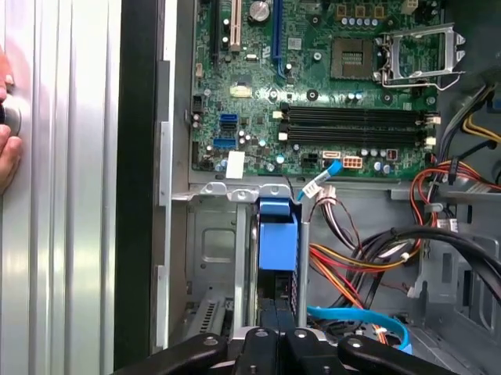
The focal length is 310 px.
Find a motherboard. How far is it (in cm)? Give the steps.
Pixel: (291, 93)
Edge pixels: (193, 83), (437, 90)
Size in the image = sqrt((437 - 193)^2 + (90 - 83)^2) = 244 px
Actual size ≈ 24.3 cm
Depth = focal length * actual size / size in the image = 310 * 24.3 / 244 = 30.9 cm
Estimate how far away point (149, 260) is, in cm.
15.9
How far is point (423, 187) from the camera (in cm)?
31.0
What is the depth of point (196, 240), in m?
0.33
